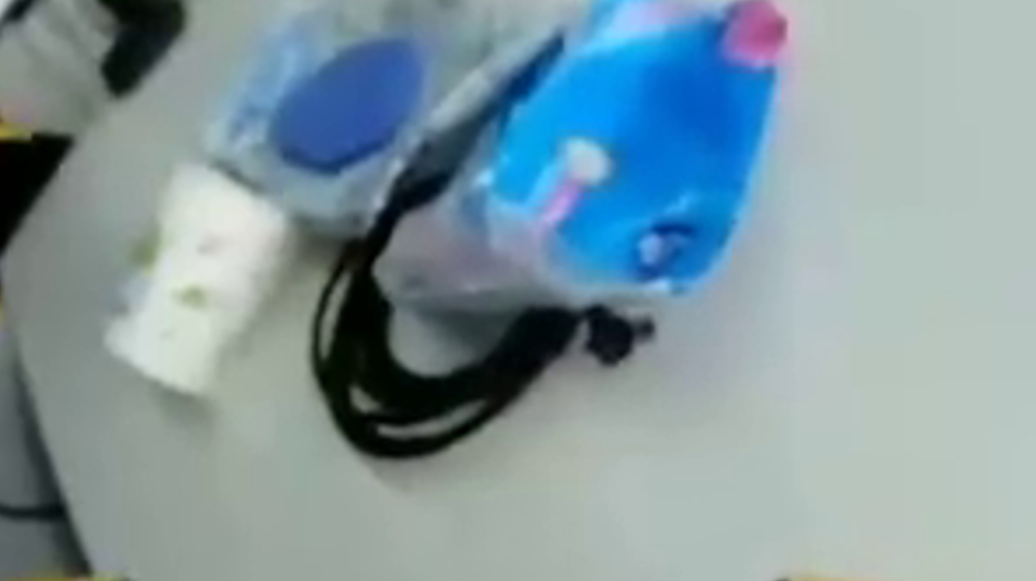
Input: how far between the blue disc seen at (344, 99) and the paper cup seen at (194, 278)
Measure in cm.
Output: around 10.9cm
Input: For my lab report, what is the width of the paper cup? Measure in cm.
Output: around 4.8cm
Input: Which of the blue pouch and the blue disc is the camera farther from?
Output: the blue disc
